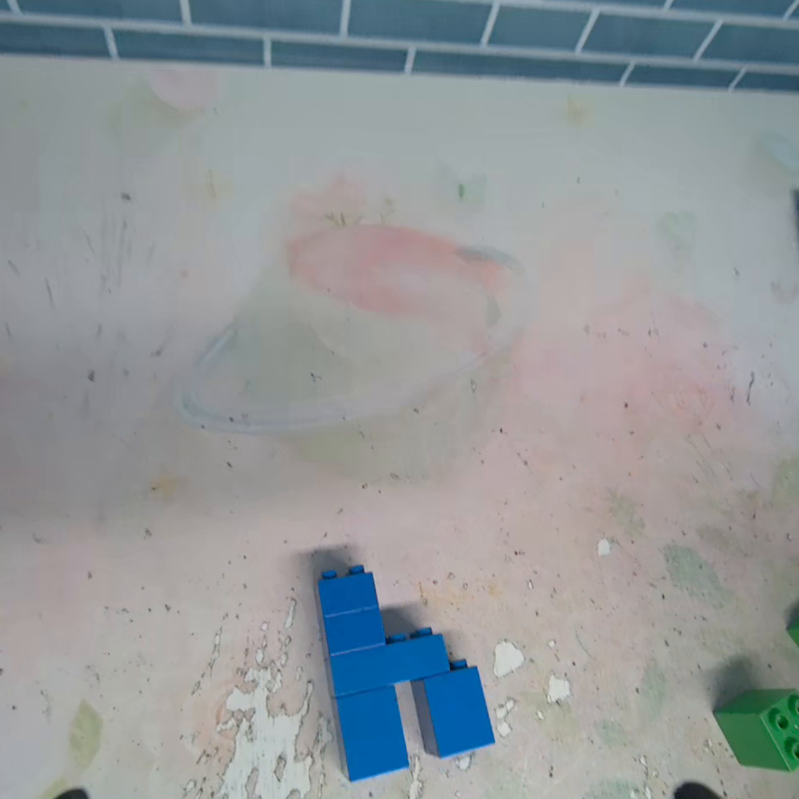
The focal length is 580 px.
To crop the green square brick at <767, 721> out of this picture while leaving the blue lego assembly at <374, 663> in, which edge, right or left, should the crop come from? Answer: Right.
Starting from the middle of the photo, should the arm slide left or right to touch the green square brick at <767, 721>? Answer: Right.
